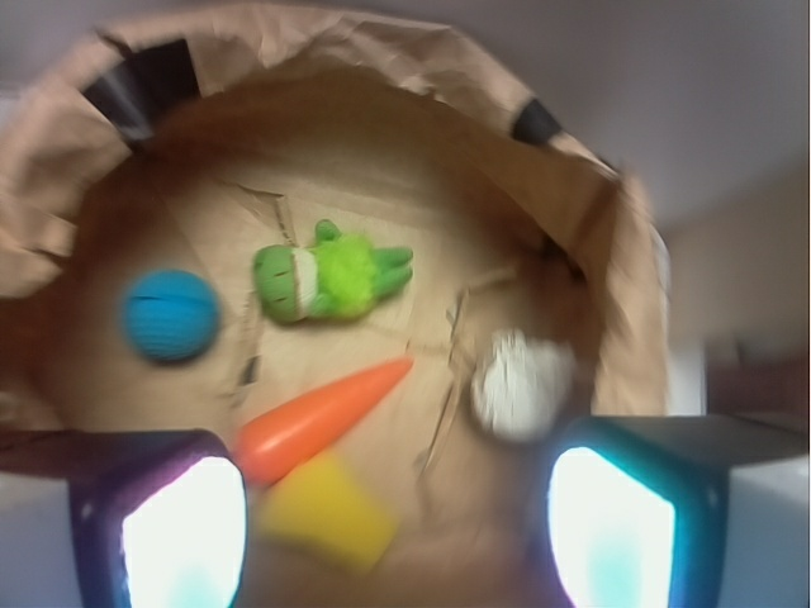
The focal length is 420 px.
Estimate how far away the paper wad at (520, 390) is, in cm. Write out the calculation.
True size ≈ 4.9 cm
Endpoints: (505, 440), (536, 340)
Apparent size = √((536 - 505)² + (440 - 340)²) = 105 px
Distance = focal length × true size / apparent size = 420 × 4.9 / 105 = 19.6 cm
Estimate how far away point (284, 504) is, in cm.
17.8
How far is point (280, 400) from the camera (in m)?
0.215
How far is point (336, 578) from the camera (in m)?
0.196
